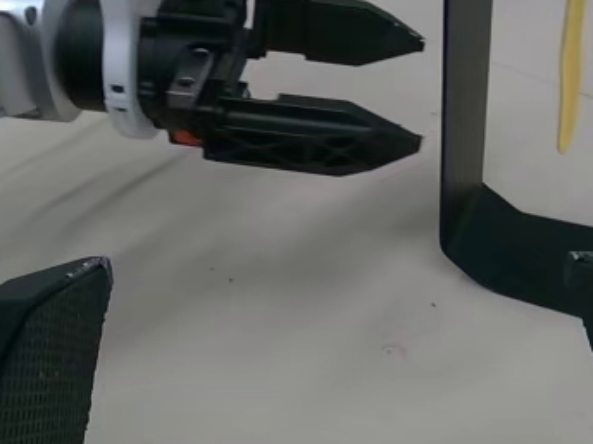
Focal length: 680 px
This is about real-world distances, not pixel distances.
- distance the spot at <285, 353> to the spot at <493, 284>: 9.6 cm
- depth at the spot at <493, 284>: 30.0 cm
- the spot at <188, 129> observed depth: 25.1 cm
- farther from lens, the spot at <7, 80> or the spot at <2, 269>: the spot at <2, 269>
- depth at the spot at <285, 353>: 29.2 cm
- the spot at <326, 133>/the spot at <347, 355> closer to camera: the spot at <326, 133>
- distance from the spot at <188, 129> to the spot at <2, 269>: 17.2 cm
